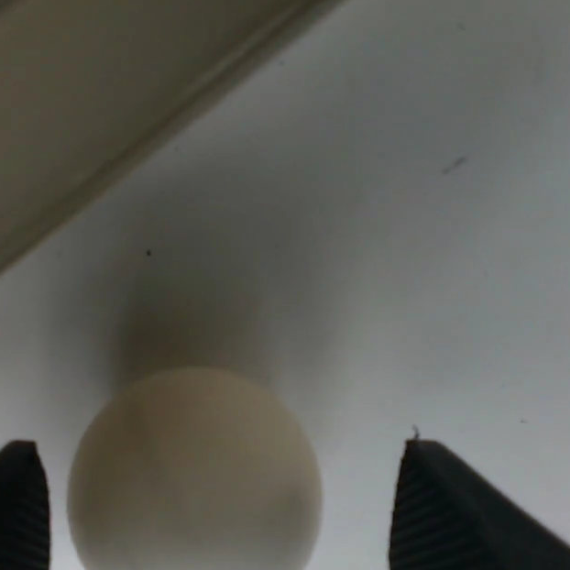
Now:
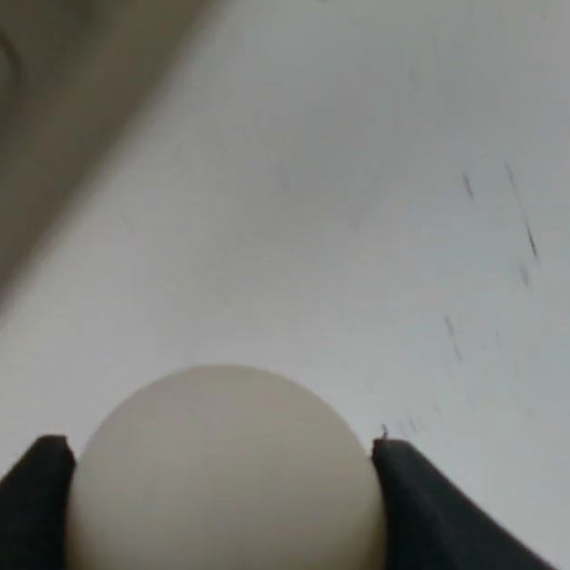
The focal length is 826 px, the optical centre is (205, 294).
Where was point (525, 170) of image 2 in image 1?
out of view
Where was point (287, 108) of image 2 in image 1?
out of view
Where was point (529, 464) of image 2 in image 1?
out of view
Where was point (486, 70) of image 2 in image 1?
out of view
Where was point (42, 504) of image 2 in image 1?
on the gripper
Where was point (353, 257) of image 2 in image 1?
out of view
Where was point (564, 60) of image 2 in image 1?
out of view
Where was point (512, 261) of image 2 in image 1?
out of view
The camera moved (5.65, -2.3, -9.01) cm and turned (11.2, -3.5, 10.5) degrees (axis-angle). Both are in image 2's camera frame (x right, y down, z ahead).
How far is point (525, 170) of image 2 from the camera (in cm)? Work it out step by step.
In image 1: out of view, so can't triangulate
Depth: about 25.2 cm
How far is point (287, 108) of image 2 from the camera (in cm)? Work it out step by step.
In image 1: out of view, so can't triangulate
Depth: about 25.8 cm
